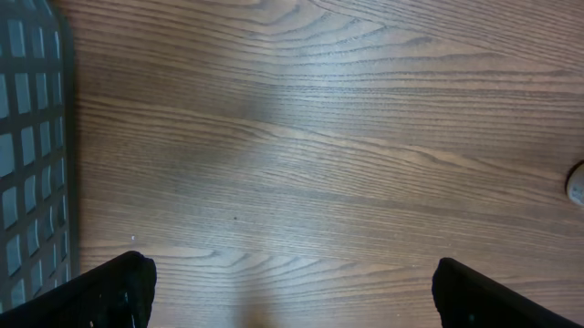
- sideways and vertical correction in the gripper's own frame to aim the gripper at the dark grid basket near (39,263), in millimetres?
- left: 203 mm, down: 103 mm
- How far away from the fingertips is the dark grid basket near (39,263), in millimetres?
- approx. 251 mm
